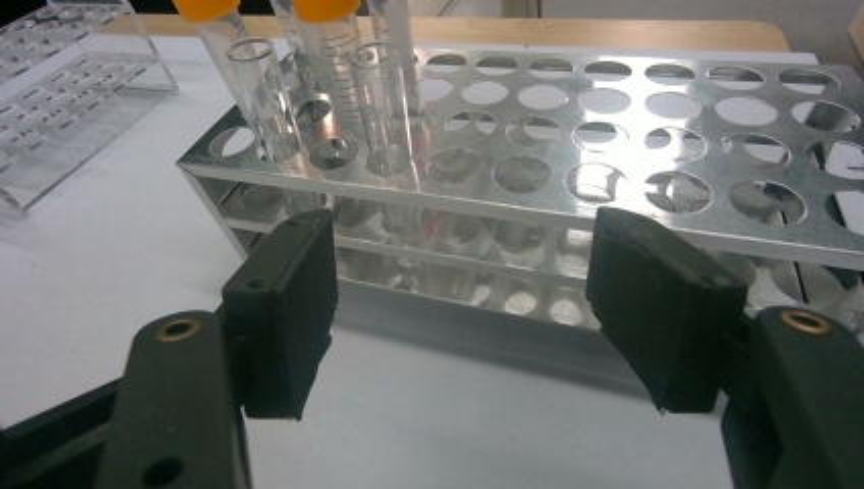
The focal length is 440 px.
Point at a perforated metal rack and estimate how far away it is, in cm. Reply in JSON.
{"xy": [710, 145], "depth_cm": 14.4}
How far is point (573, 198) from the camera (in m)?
0.136
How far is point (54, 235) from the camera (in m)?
0.267
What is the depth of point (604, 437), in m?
0.160
